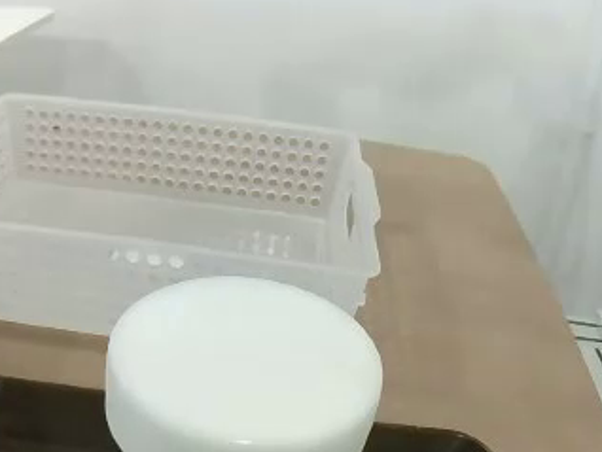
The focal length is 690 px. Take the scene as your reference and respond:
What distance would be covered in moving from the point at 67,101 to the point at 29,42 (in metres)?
0.978

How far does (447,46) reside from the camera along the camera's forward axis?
1.459 metres

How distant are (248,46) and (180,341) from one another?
1.340 meters

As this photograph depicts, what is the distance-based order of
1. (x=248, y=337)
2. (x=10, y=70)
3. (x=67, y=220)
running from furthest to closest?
(x=10, y=70) > (x=67, y=220) > (x=248, y=337)

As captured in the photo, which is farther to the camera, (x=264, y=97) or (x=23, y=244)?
(x=264, y=97)

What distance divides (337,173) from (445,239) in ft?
0.369

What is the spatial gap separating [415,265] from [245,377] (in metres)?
0.422

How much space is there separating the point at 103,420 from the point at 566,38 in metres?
1.468

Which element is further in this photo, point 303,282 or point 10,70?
point 10,70

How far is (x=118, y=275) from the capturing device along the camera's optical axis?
0.362 metres

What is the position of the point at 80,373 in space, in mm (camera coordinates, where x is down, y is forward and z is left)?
(80, 354, 120)

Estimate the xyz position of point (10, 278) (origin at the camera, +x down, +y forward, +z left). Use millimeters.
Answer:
(28, 361, 163)

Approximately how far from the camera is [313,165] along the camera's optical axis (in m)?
0.541

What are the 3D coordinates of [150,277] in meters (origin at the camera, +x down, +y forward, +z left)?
(0.027, 0.363, 0.081)

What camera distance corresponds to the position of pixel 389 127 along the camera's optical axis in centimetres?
152.8

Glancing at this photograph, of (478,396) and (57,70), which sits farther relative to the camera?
(57,70)

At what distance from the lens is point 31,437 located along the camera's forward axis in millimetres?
303

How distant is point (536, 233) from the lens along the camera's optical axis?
1683 mm

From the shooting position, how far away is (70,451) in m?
0.304

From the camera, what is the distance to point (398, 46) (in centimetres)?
144.5

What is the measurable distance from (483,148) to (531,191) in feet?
0.575

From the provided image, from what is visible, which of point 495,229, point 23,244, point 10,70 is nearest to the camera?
point 23,244

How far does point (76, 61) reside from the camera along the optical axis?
1387mm
